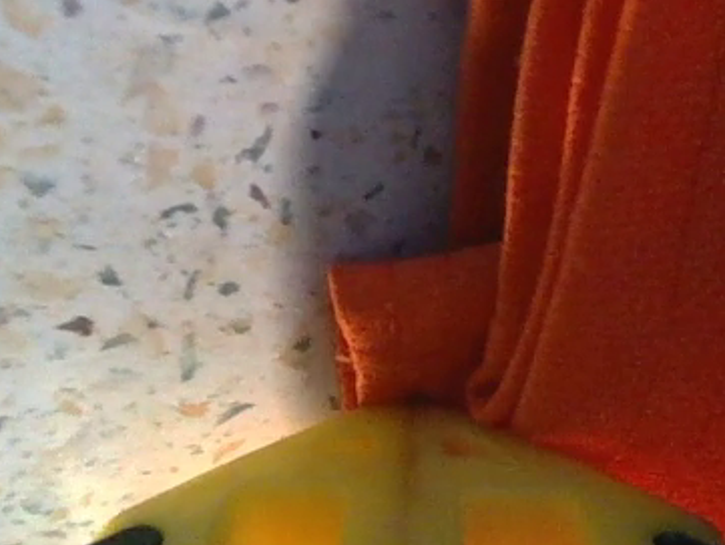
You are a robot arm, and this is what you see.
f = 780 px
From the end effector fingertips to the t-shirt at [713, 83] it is 2.1 inches.
